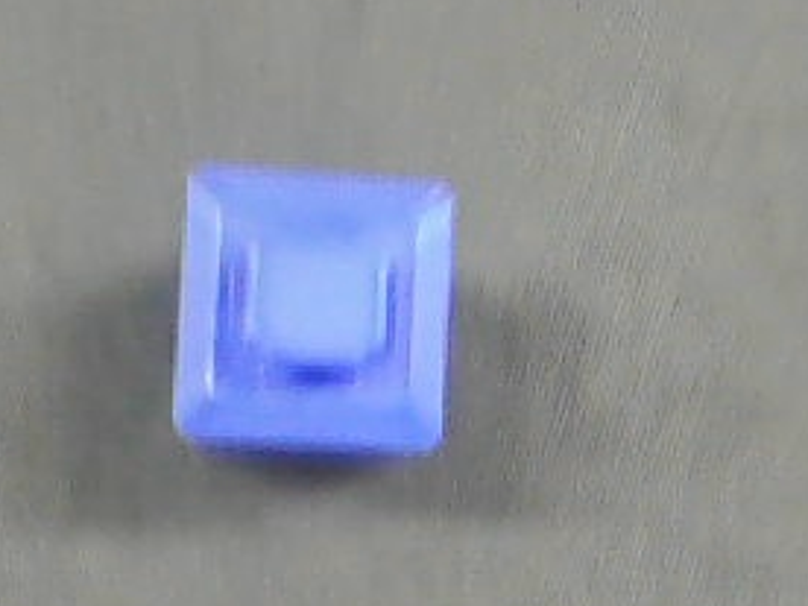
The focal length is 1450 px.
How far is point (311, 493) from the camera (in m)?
0.317
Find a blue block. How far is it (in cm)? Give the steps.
Location: (317, 273)
Edges: (179, 304), (448, 321)
Size in pixels = √((448 − 179)² + (321 − 304)²) = 270 px
Physical size ≈ 4.5 cm
Distance = focal length × physical size / size in pixels = 1450 × 4.5 / 270 = 24.2 cm
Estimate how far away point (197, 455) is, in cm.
31.5
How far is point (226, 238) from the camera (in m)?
0.238
